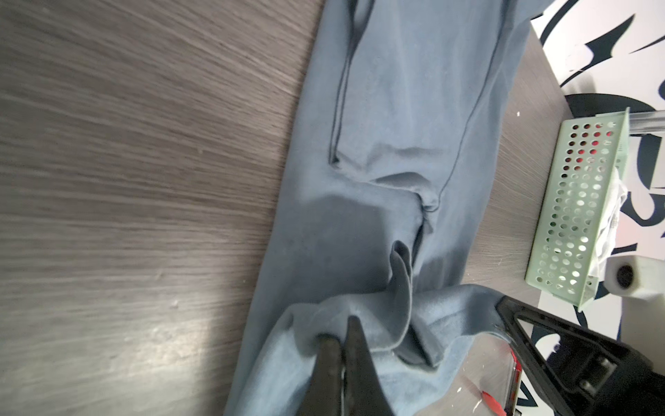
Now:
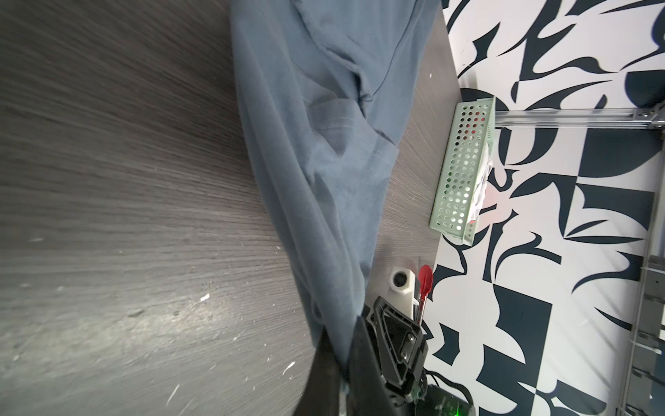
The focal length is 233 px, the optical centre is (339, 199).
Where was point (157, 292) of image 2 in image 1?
out of view
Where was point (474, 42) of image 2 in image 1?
[588, 44]
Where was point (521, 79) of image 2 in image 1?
out of view
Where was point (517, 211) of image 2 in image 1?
out of view
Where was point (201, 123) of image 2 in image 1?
[233, 331]
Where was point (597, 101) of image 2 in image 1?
out of view
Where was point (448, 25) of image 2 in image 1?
[543, 37]
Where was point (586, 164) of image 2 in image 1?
out of view
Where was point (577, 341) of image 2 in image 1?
out of view
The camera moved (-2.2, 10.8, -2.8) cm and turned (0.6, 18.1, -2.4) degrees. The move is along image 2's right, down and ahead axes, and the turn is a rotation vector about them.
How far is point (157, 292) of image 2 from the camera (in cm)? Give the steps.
Same point in image 1: out of view, so can't triangulate
Depth ≈ 13.1 cm
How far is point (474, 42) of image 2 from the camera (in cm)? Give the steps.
Same point in image 1: (588, 44)
Lens distortion: small, but non-square pixels can throw off triangulation
Depth ≈ 51.2 cm
